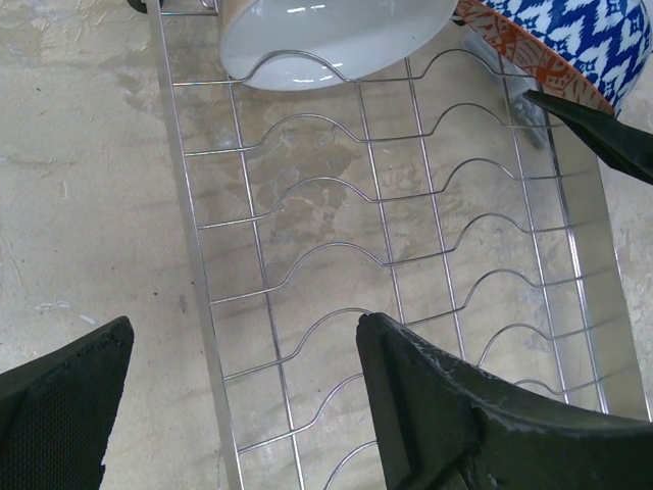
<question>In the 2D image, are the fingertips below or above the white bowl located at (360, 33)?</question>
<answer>below</answer>
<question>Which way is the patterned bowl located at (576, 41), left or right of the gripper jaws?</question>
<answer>right</answer>
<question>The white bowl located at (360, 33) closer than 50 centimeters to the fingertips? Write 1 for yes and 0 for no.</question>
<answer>1</answer>
